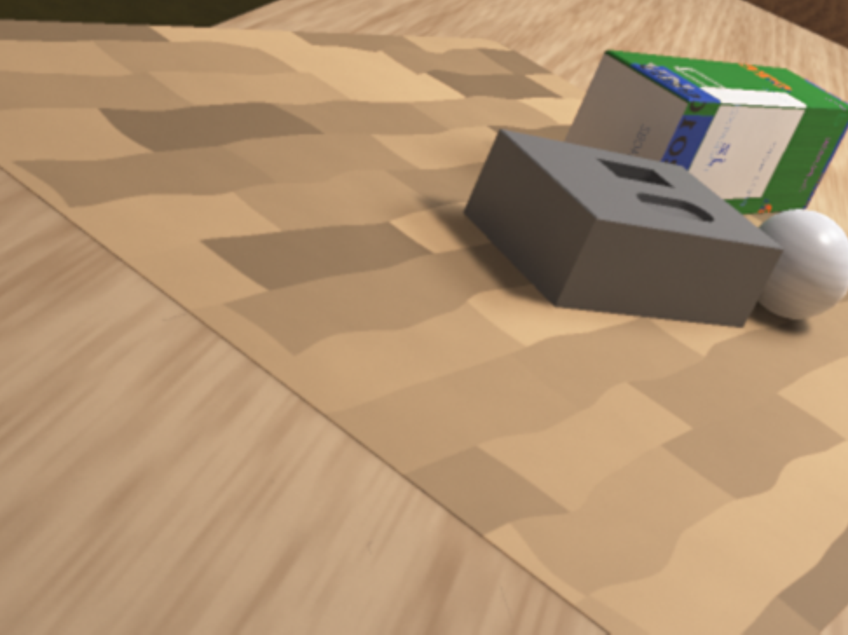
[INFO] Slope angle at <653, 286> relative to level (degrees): 90
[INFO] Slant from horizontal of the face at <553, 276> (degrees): 90
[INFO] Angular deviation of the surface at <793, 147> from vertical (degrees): 0
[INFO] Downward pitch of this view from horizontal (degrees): 24
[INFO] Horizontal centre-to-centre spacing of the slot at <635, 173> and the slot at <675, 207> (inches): 1
